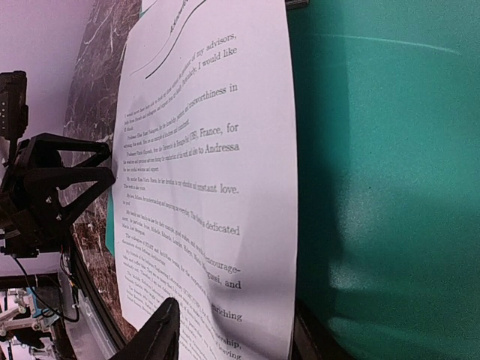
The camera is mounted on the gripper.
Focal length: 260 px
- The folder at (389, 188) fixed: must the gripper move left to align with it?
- No.
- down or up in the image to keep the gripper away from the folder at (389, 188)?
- Down.
